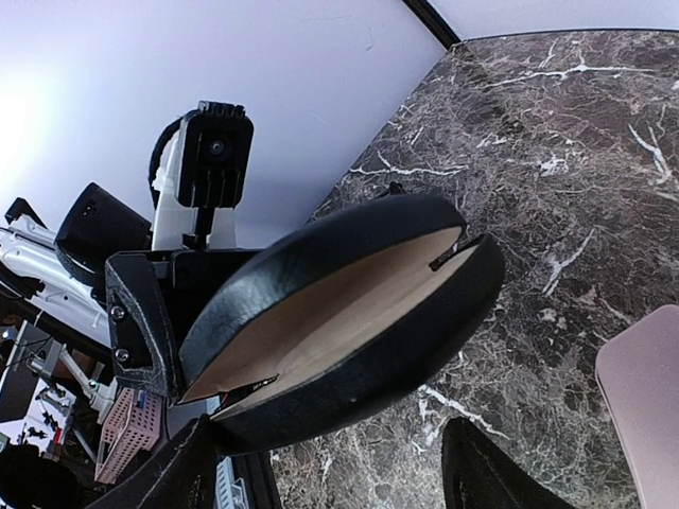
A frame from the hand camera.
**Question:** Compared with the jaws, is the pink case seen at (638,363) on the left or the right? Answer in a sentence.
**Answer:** To line up with the pink case seen at (638,363), the gripper must shift right.

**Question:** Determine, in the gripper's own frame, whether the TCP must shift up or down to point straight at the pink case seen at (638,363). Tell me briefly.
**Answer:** The gripper should go down.

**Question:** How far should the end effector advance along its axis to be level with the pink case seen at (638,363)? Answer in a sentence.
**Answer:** Counting only the direction the gripper points, the pink case seen at (638,363) is ahead of the jaw tips by 4.9 cm.

